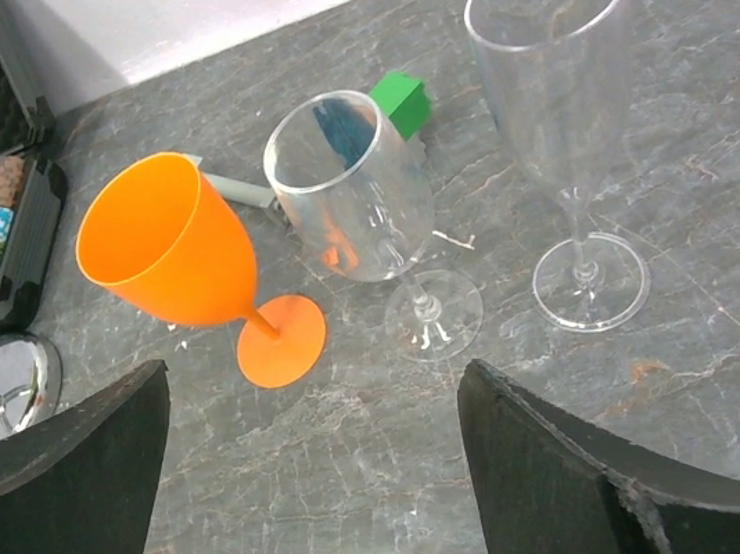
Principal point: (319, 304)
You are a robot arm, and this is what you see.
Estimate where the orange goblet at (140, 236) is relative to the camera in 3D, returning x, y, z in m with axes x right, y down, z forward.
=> (-0.108, -0.041, 0.359)
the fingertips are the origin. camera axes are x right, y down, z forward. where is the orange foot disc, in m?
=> (-0.030, 0.025, 0.291)
